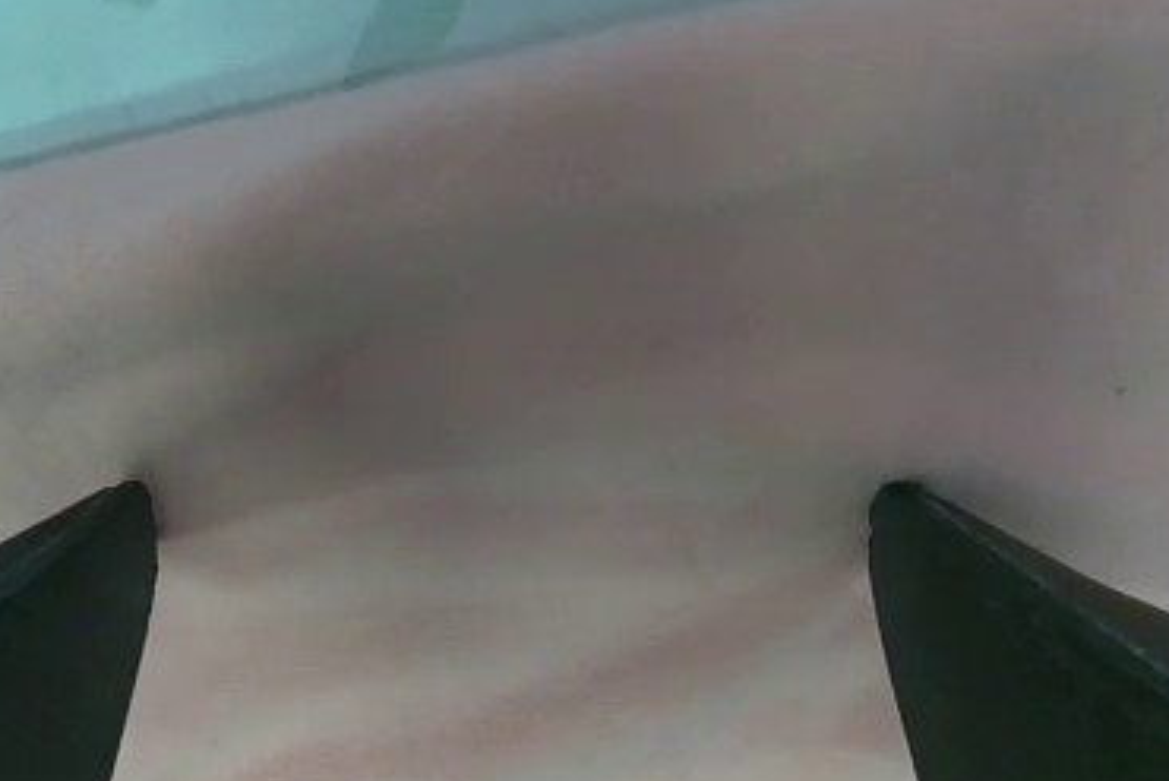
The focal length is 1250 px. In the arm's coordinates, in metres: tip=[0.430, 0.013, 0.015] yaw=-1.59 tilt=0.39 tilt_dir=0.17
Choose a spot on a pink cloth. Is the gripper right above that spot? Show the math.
Pink cloth: at (513, 377)
Where the gripper would land: (513, 489)
Gap right in the image ≈ 0.001 m
Gap up in the image ≈ 0.016 m
Image right, in the arm's axes = (cos(yaw), sin(yaw)) = (cos(-1.59), sin(-1.59)) = (-0.019, -1.000)
Image up, in the arm's axes = (-sin(yaw), cos(yaw)) = (1.000, -0.019)
Move = gap right × image right + gap up × image up = 0.001 × (-0.019, -1.000) + 0.016 × (1.000, -0.019) = (0.016, -0.001) m
Goal = tip + move = (0.430, 0.013) + (0.016, -0.001) = (0.446, 0.012) m
Distance to move = √(0.016² + (-0.001)²) = 0.016 m
Lined up (within 0.02 m)? 0.016 < 0.02, so yes
